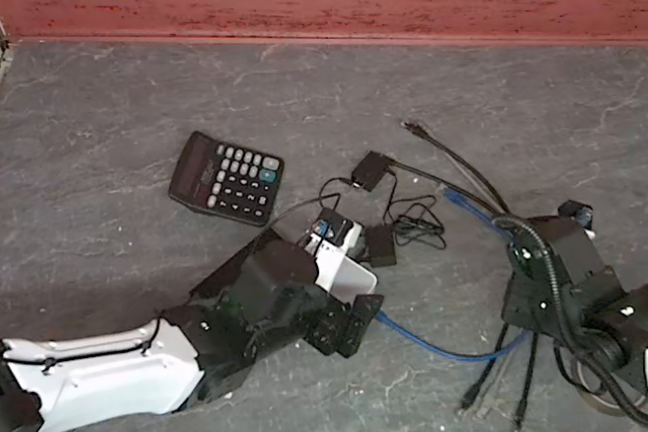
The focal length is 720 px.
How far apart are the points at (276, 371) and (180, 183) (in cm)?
29.1
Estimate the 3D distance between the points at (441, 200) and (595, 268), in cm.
38.6
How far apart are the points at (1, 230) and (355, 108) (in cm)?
55.3
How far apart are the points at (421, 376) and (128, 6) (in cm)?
74.6
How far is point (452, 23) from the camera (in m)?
1.246
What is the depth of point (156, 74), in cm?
120.0
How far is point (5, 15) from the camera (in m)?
1.237
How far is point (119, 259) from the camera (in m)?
0.979
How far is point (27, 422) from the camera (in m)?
0.440
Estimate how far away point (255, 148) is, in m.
1.090
